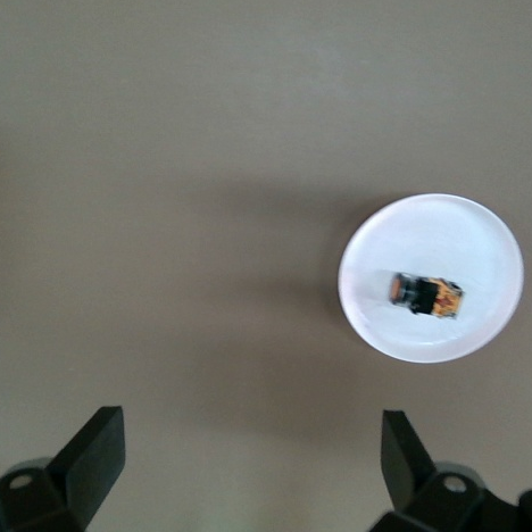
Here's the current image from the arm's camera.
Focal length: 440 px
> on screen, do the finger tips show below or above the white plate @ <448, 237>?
below
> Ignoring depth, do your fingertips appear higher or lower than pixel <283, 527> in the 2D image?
higher
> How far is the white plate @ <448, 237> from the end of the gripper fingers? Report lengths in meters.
0.355 m
